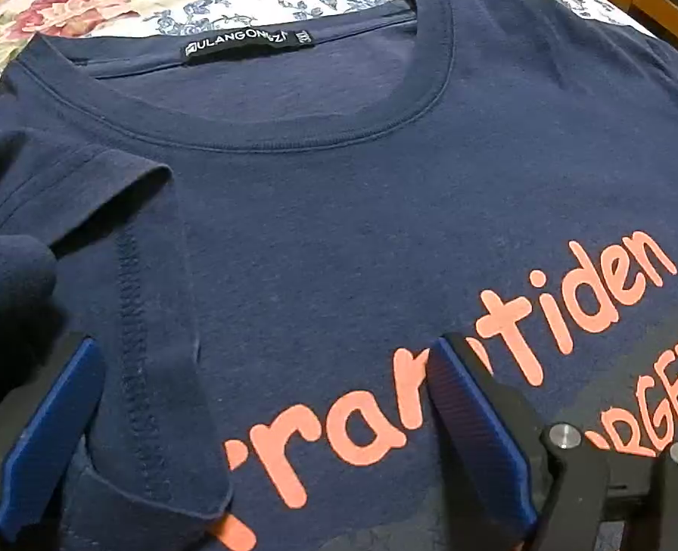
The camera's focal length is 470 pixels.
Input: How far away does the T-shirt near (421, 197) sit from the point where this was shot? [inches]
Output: About 6.1 inches.
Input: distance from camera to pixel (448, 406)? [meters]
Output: About 0.108 meters.
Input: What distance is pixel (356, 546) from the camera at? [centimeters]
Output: About 10.1 centimeters.
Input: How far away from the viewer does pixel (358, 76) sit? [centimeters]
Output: About 18.6 centimeters.
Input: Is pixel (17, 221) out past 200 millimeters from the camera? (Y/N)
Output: N.
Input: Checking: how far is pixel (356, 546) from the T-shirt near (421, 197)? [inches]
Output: About 4.3 inches.
